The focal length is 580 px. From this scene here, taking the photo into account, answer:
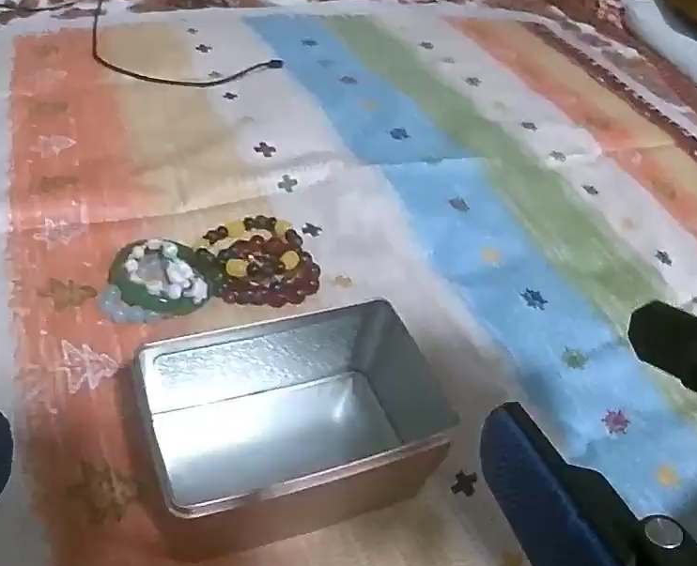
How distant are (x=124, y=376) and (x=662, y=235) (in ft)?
1.74

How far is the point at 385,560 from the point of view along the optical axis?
10.88 inches

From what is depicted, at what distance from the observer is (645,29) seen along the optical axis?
1024mm

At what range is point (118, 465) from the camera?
28.0 cm

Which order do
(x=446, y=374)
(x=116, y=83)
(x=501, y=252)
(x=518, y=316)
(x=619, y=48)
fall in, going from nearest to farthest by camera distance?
(x=446, y=374) < (x=518, y=316) < (x=501, y=252) < (x=116, y=83) < (x=619, y=48)

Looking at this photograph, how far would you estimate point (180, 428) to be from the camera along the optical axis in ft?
1.00

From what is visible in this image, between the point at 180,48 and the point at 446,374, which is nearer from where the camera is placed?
the point at 446,374

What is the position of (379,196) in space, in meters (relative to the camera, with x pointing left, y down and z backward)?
(-0.027, -0.072, -0.485)

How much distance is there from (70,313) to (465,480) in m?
0.27

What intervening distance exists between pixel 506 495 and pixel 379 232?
36.6 cm

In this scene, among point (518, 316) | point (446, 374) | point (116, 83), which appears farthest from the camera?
point (116, 83)

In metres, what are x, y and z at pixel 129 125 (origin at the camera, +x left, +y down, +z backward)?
(0.207, -0.152, -0.510)

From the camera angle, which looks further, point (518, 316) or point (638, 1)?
point (638, 1)

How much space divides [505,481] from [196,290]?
0.31m

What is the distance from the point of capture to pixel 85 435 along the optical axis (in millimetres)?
284

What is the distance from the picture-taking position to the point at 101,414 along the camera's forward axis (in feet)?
0.97

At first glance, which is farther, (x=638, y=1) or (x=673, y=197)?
(x=638, y=1)

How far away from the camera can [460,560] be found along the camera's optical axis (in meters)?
0.28

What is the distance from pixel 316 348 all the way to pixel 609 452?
209 millimetres

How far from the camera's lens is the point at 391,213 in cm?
47.6

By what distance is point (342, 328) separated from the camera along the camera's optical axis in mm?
321

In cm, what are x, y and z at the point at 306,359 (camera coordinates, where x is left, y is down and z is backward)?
(2.3, 4.4, -32.8)

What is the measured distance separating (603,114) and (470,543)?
25.66 inches
